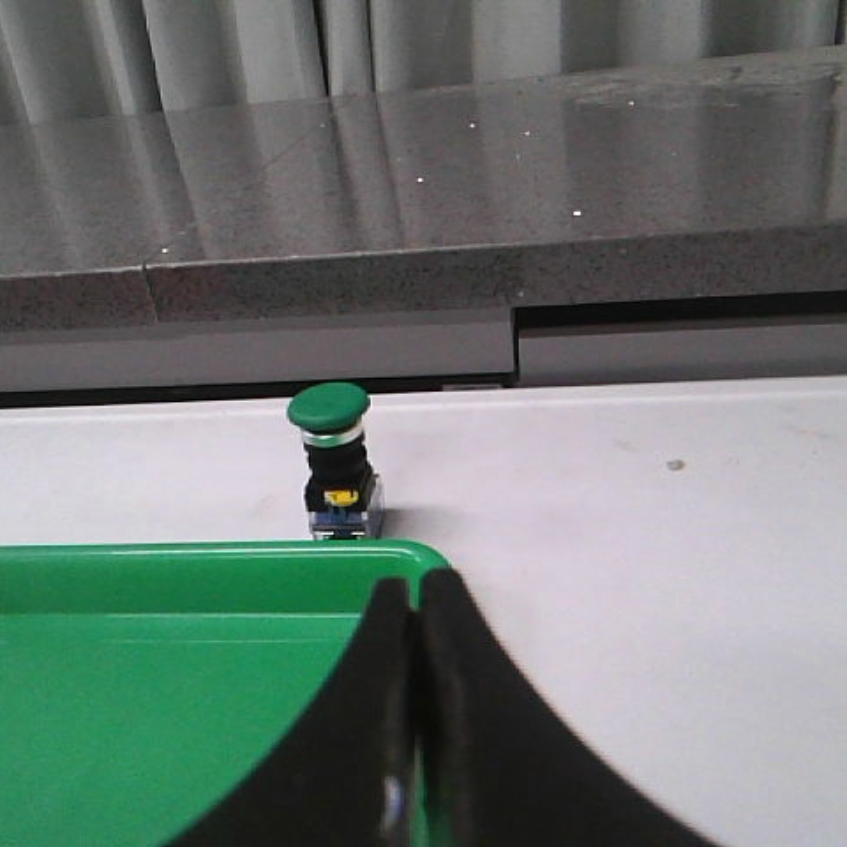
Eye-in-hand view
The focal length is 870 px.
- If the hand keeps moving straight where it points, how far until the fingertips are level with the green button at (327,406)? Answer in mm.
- 274 millimeters
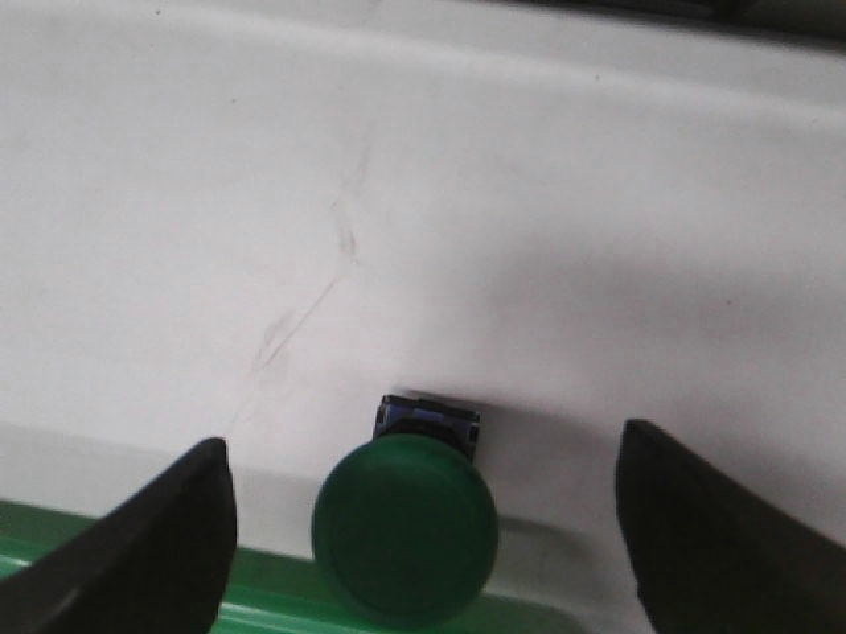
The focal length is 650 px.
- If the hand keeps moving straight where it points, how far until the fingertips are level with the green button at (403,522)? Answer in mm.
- 11 millimeters
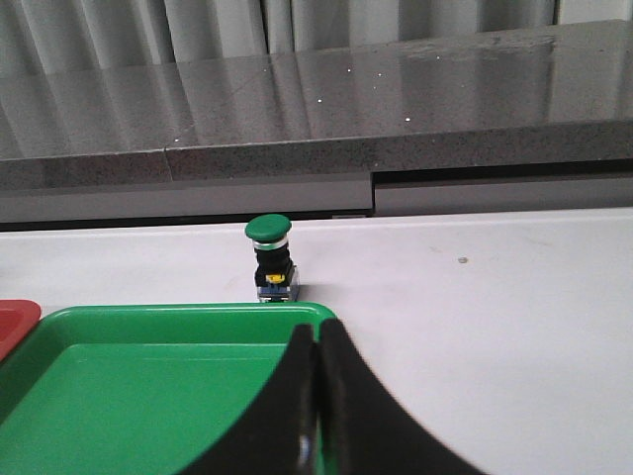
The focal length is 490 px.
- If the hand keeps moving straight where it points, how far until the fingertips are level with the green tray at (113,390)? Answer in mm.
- 196 millimeters
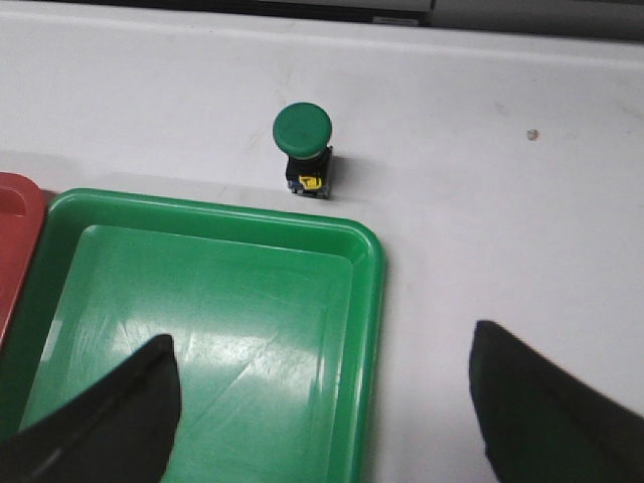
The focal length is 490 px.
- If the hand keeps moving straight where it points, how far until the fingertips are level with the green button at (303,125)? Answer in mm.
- 221 millimeters
